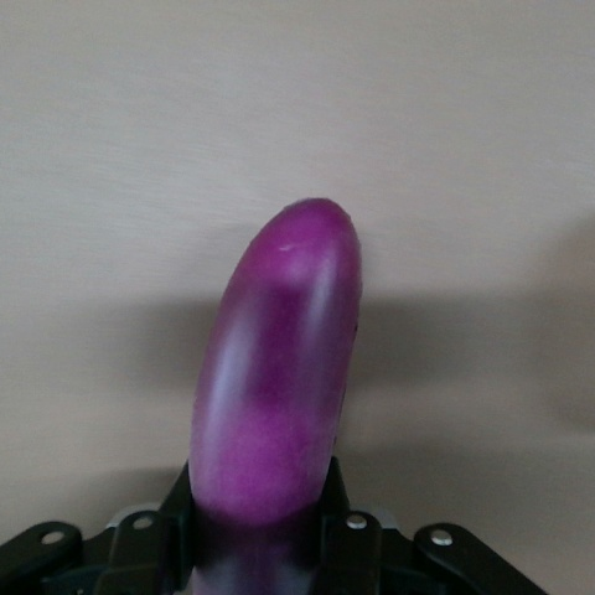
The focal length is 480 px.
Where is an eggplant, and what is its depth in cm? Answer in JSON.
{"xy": [278, 356], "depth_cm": 11.5}
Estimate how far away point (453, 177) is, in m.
0.16
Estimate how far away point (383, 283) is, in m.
0.16
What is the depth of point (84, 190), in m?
0.15
